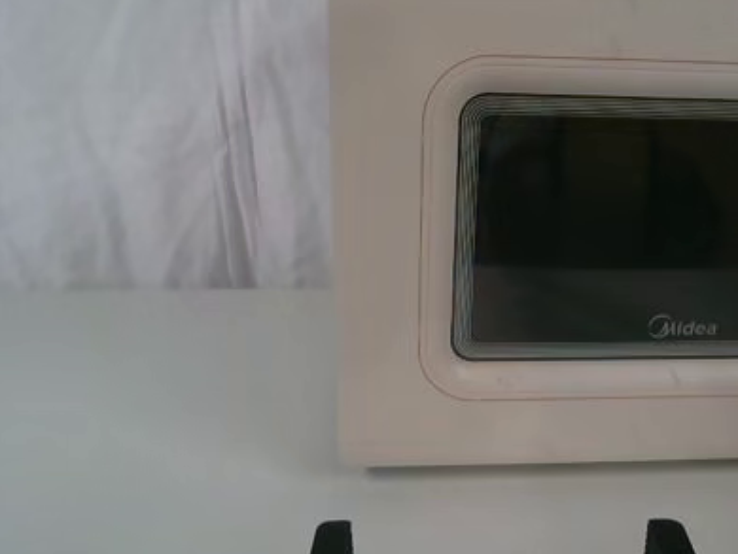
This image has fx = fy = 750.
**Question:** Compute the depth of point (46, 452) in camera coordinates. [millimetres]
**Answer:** Point (46, 452) sits about 436 millimetres away.

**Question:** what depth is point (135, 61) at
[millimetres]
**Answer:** Approximately 660 millimetres.

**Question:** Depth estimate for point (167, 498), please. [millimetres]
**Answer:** Depth: 394 millimetres.

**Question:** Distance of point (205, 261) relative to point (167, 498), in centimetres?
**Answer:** That's roughly 35.3 centimetres.

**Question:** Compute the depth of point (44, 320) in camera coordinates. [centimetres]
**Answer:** It's about 59.9 centimetres away.

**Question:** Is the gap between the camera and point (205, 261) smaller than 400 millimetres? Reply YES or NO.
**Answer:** NO.

